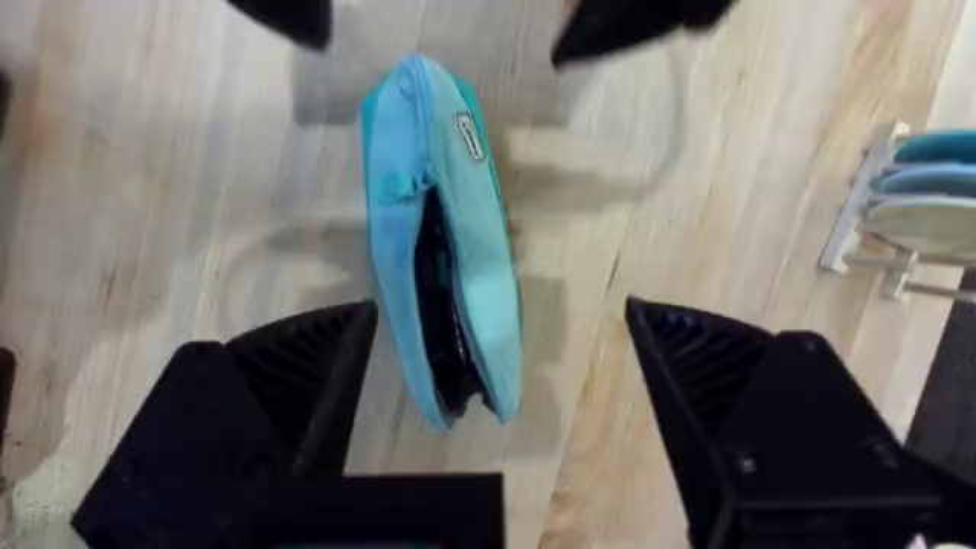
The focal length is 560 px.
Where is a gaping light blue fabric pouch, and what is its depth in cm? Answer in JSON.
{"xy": [438, 235], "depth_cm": 31.9}
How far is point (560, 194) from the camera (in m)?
0.410
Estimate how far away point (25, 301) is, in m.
0.356
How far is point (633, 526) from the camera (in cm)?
46.3
